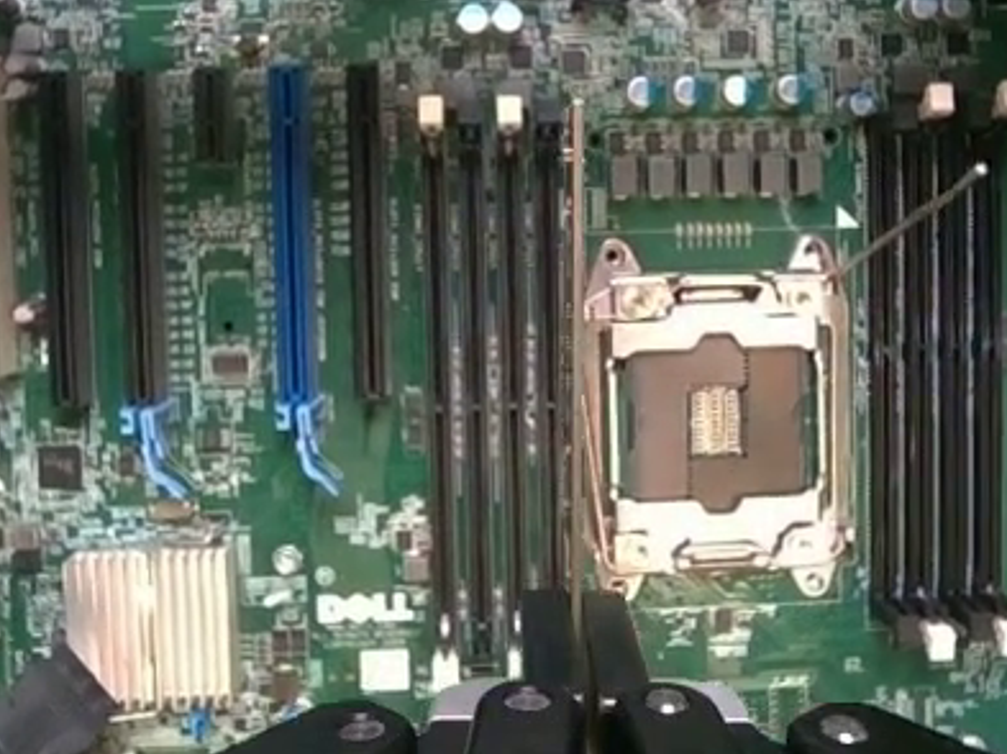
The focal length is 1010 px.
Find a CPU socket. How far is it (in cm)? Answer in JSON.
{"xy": [716, 373], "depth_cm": 28.7}
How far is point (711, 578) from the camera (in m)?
0.290
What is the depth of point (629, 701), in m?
0.101
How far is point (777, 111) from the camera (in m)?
0.287
